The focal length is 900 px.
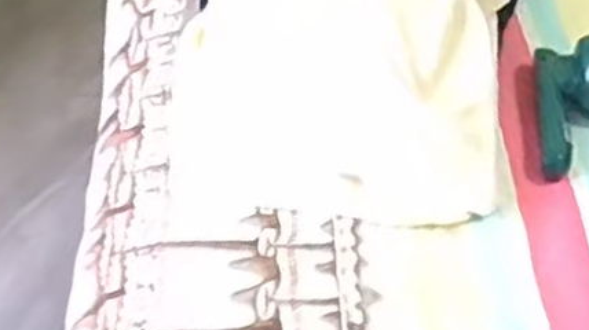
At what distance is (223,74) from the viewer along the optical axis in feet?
2.458

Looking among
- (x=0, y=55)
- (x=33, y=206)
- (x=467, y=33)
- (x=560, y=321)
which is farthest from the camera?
(x=0, y=55)

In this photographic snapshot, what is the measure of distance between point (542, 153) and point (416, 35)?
0.510 feet

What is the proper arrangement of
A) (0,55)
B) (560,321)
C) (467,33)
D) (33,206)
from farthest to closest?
(0,55)
(33,206)
(467,33)
(560,321)

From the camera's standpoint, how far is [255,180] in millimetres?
704

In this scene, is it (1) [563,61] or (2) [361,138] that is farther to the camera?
(1) [563,61]

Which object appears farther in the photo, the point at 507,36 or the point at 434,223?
the point at 507,36

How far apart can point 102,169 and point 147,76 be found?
0.293 feet

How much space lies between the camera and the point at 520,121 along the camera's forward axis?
79.5cm

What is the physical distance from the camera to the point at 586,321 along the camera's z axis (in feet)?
2.159

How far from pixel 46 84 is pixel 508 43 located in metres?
0.731

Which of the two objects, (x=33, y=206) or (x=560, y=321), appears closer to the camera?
(x=560, y=321)

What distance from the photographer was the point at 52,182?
123.9 centimetres

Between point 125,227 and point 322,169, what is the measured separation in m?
0.156

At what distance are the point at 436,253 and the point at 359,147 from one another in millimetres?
102

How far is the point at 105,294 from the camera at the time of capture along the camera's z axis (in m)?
0.652

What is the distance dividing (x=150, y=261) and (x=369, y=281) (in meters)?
0.160

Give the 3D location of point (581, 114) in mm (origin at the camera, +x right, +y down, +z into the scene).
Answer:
(256, -45, 794)

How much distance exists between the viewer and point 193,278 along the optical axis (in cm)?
65.0

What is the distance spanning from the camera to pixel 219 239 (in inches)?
26.48

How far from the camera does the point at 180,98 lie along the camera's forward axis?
2.450 ft

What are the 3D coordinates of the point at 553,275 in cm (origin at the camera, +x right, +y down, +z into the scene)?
(20.0, 8.5, 68.7)

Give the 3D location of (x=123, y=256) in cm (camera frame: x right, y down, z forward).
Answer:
(-12.5, 6.7, 66.7)
